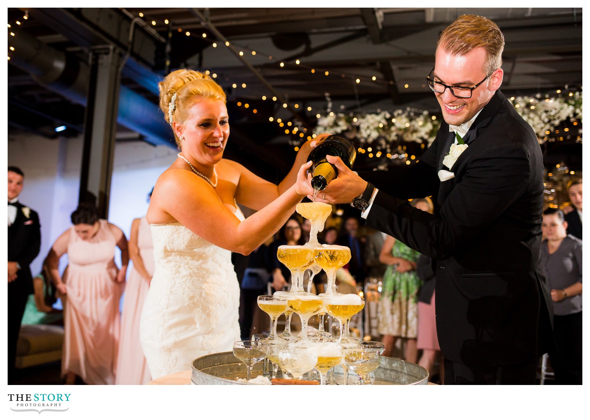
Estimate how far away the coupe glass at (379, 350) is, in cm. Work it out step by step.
Edge pixels: (370, 340), (370, 383)
Real size ~ 12.2 cm
Size in the image = 383 - 340 = 43 px
Focal length ~ 510 px
Distance = focal length * real size / size in the image = 510 * 12.2 / 43 = 144.7 cm
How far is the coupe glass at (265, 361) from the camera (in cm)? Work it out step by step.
Edge pixels: (261, 333), (263, 376)
Real size ~ 13.6 cm
Size in the image = sqrt((263 - 261)**2 + (376 - 333)**2) = 43 px
Distance = focal length * real size / size in the image = 510 * 13.6 / 43 = 161.3 cm
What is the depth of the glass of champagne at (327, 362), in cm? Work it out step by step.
Edge pixels: (328, 342), (325, 384)
Real size ~ 11.4 cm
Size in the image = sqrt((328 - 325)**2 + (384 - 342)**2) = 42 px
Distance = focal length * real size / size in the image = 510 * 11.4 / 42 = 138.4 cm
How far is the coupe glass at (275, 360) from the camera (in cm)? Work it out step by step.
Edge pixels: (286, 342), (274, 377)
Real size ~ 10.4 cm
Size in the image = sqrt((286 - 274)**2 + (377 - 342)**2) = 37 px
Distance = focal length * real size / size in the image = 510 * 10.4 / 37 = 143.4 cm
